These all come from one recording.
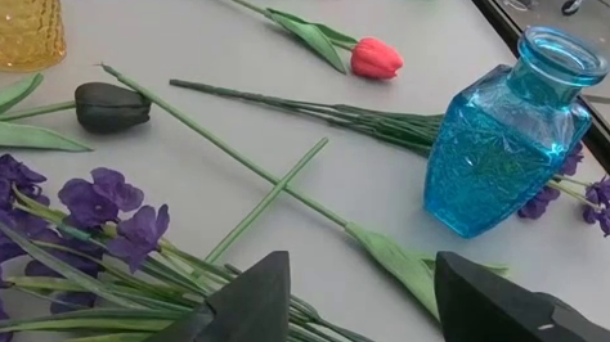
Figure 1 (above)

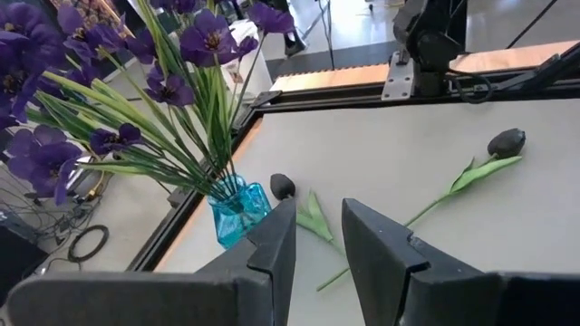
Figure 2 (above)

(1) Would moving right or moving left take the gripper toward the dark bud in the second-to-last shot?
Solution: left
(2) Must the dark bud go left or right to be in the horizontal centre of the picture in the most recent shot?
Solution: left
